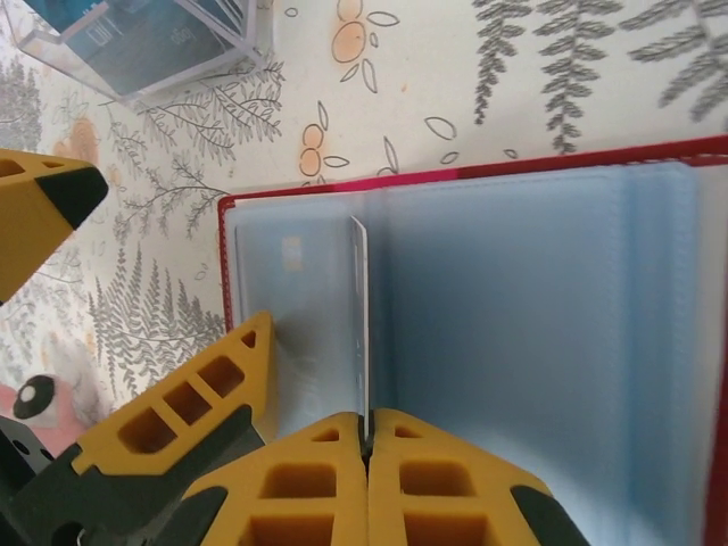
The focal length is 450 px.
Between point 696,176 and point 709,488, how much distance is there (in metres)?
0.055

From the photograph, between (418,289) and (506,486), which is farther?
(418,289)

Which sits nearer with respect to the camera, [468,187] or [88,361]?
[468,187]

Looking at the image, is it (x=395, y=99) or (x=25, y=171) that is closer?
(x=395, y=99)

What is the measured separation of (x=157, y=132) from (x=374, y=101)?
0.129 meters

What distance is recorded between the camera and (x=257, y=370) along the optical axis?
12.6 cm

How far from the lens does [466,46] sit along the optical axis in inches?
4.18

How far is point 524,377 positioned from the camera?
0.322 feet

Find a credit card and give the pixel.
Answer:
(361, 307)

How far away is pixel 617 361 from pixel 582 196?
0.107 feet

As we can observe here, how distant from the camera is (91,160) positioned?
10.24 inches

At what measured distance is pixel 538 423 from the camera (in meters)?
0.097

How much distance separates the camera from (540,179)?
9.5 cm

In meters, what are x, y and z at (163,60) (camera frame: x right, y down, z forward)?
(-0.077, -0.080, 0.169)

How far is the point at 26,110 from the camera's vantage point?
1.074ft

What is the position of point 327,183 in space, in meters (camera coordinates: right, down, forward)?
(-0.012, -0.028, 0.141)

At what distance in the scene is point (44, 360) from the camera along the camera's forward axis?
37.3cm

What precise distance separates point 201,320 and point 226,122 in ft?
0.283
